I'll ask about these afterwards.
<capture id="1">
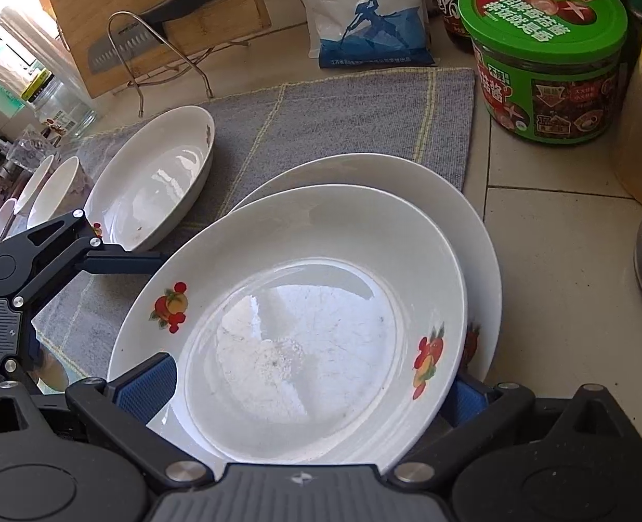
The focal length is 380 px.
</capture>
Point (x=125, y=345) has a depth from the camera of 17.6 centimeters.
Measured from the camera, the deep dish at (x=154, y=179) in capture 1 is 36.4 centimeters away.
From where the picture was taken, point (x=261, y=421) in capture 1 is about 15.2 centimeters away.
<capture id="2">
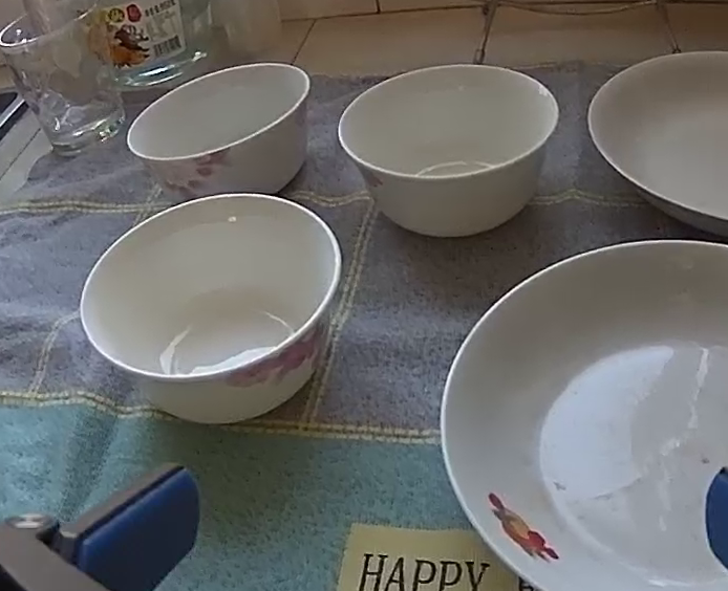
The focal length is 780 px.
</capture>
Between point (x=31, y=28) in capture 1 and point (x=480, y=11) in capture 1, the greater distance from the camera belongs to point (x=31, y=28) in capture 1.
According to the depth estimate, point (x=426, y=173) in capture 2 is 42.9 centimeters from the camera.
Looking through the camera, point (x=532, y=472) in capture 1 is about 4.9 centimeters away.
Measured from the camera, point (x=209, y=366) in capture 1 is 17.7 centimeters away.
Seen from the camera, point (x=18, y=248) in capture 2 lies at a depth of 45.7 centimeters.
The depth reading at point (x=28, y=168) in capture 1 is 54.5 centimeters.
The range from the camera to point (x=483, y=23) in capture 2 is 58.0 centimeters.
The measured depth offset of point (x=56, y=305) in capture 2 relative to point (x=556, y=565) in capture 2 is 16.6 centimeters.
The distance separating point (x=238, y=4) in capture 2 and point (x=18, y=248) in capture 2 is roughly 26.1 centimeters.
